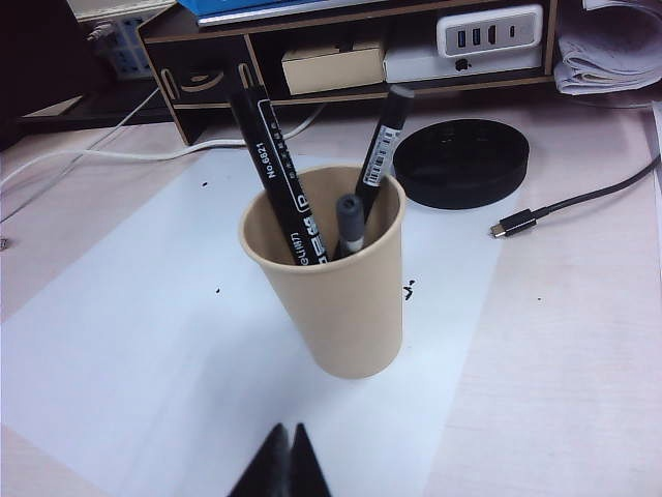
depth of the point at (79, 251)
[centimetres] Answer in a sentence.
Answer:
The z-distance from the camera to the point at (79, 251) is 39.1 centimetres.
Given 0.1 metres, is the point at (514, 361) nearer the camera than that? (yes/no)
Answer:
No.
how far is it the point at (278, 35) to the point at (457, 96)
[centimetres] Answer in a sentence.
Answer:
A string stretched from the point at (278, 35) to the point at (457, 96) would measure 18.0 centimetres.
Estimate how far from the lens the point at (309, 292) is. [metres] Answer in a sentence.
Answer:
The range from the camera to the point at (309, 292) is 0.195 metres.
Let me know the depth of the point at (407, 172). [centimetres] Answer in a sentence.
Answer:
Looking through the camera, the point at (407, 172) is about 37.0 centimetres away.
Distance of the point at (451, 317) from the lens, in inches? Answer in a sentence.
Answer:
Seen from the camera, the point at (451, 317) lies at a depth of 10.5 inches.
